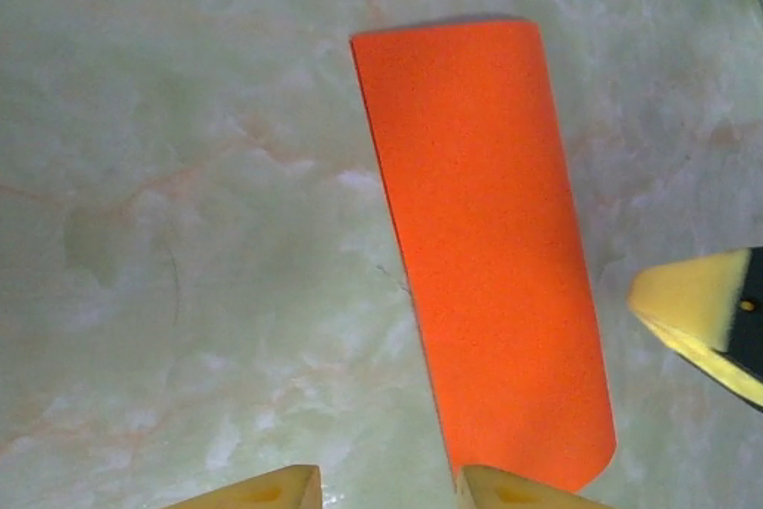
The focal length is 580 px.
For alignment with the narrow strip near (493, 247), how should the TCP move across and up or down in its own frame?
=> 4.1 centimeters right, then 3.1 centimeters down
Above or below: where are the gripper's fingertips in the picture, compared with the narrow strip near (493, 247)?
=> Below
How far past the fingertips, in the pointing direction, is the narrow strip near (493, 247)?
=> About 14.1 centimeters
